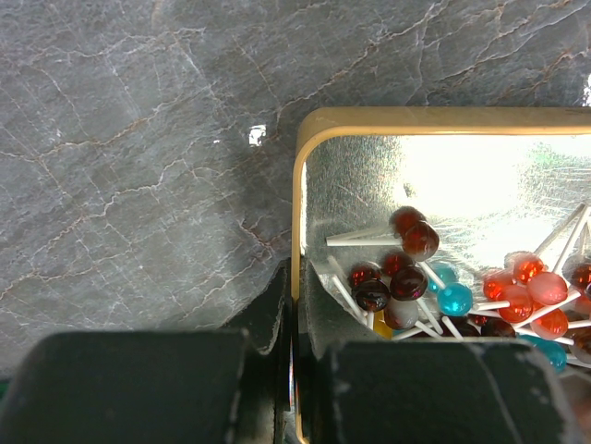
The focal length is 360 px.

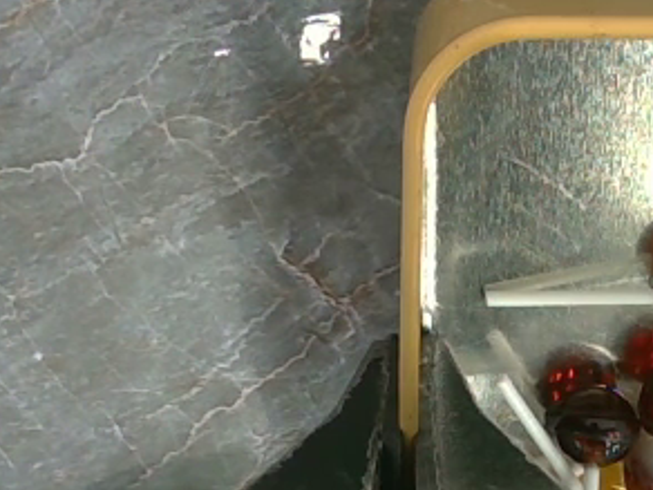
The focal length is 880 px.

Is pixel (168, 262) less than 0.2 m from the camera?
yes

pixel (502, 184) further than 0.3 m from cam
no

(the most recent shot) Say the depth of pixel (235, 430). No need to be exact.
roughly 0.17 m

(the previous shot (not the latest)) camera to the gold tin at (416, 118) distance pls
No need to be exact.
roughly 0.12 m

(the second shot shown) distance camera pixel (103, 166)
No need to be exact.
roughly 0.15 m

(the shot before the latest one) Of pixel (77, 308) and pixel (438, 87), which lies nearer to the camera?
pixel (438, 87)

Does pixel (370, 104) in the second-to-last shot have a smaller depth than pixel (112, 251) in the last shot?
yes

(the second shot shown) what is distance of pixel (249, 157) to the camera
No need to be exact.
roughly 0.15 m

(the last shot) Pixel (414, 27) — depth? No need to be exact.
roughly 0.14 m

